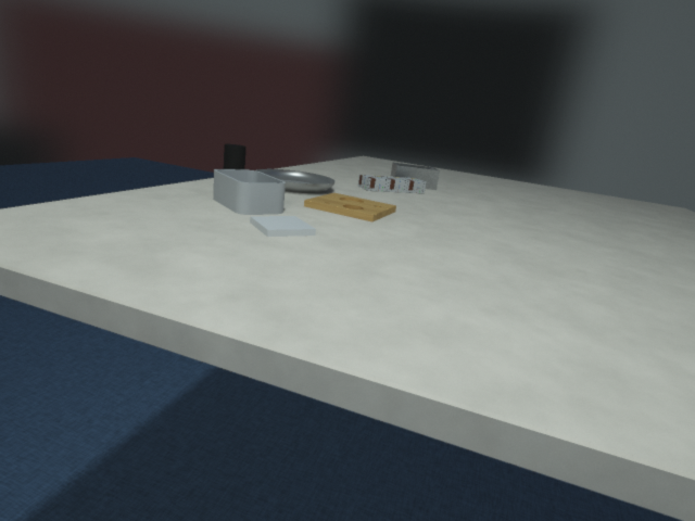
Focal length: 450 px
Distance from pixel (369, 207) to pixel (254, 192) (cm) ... 20.0 cm
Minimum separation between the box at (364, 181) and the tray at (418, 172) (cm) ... 3.7 cm
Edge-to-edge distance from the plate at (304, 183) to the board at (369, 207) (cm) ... 2.9 cm
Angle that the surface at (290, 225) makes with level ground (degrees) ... 1°
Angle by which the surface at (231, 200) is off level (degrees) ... 90°
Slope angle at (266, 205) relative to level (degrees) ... 90°
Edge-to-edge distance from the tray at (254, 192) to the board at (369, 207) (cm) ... 5.5 cm
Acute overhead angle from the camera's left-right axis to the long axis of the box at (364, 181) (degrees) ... 26°
